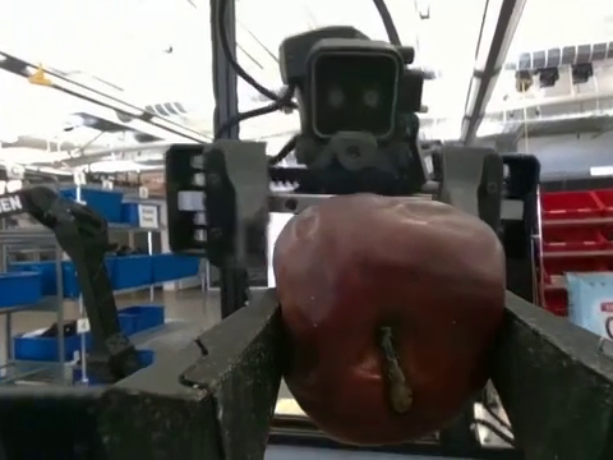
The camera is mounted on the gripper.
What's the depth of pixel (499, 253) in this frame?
9.0 centimetres.
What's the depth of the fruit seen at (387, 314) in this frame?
8.6 centimetres.
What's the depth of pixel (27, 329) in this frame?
359.6 centimetres.
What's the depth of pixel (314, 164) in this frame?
20.7 centimetres.
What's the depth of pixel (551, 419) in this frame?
6.9 centimetres.
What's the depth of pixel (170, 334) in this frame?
438.0 centimetres.
